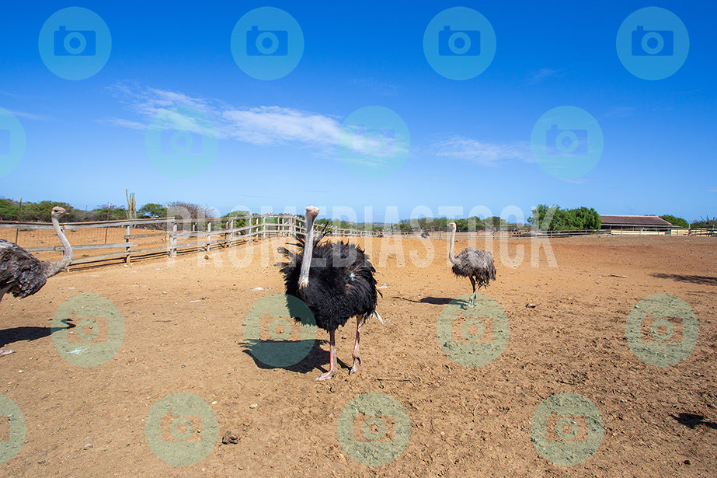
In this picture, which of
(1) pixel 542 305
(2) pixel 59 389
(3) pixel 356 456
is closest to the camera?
(3) pixel 356 456

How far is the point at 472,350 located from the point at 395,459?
2800 mm

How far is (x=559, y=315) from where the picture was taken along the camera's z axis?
24.4 feet

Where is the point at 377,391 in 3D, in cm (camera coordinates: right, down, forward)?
(22, 173, 436)

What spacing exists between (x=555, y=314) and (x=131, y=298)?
8.56 metres

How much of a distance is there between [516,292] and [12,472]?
9.71 meters

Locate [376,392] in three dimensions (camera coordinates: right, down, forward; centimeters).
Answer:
(20, 173, 435)

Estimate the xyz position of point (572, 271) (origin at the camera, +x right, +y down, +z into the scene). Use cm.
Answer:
(784, 121, 1402)

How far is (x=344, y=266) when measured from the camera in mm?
5052

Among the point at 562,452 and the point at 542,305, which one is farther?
the point at 542,305

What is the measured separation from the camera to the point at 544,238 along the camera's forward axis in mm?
36385

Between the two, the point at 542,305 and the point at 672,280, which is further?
the point at 672,280

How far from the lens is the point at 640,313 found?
7.50 metres

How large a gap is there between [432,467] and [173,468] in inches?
80.4

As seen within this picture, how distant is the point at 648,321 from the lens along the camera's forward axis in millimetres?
6937

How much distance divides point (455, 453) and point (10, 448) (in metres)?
3.68

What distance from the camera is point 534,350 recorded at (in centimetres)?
555

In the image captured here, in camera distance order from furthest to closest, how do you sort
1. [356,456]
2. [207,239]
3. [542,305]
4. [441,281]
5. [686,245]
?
1. [686,245]
2. [207,239]
3. [441,281]
4. [542,305]
5. [356,456]

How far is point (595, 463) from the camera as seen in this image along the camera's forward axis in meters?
3.13

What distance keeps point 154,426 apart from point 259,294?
5384 millimetres

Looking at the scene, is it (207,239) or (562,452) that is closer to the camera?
(562,452)

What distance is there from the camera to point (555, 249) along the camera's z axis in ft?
76.0

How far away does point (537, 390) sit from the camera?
14.2 ft
